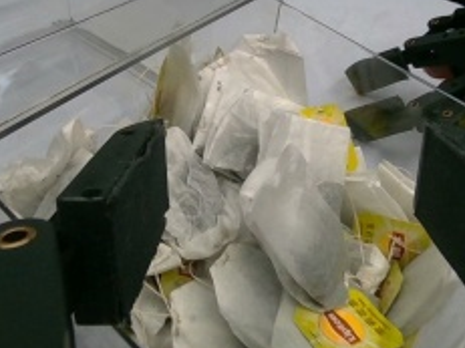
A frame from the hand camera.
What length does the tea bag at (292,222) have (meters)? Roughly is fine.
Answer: Around 0.05 meters, longest side.
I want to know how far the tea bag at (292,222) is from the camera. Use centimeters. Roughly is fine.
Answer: Somewhere near 15 centimeters.
